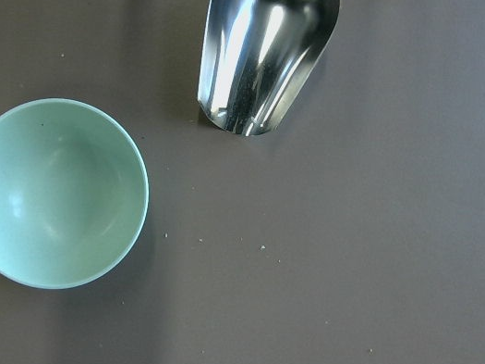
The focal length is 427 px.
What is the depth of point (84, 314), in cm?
35.6
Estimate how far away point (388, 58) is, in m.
0.356
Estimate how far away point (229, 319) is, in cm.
35.4
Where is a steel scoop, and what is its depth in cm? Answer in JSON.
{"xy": [267, 39], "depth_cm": 33.8}
